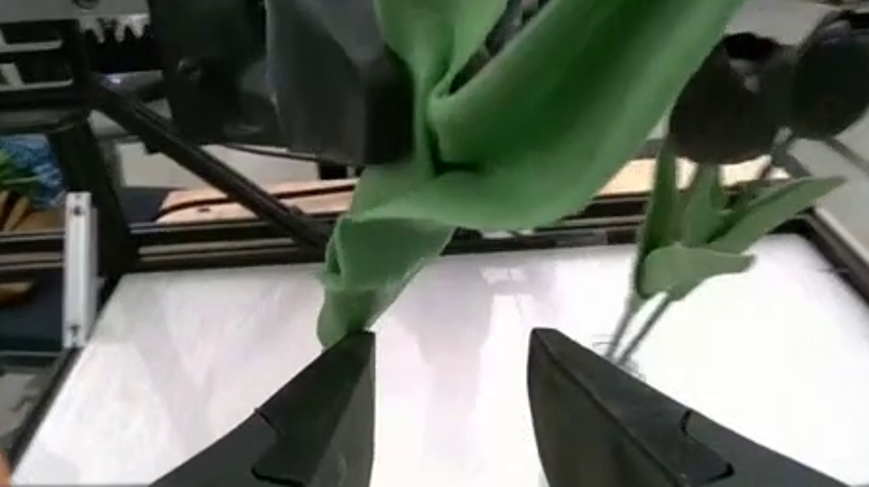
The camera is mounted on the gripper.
Would turning the camera right swing it away from or toward the leaf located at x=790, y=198?
toward
To spot the leaf near the beginning of an edge-to-edge sweep of the photo, should the sweep begin at the right or left edge?
right
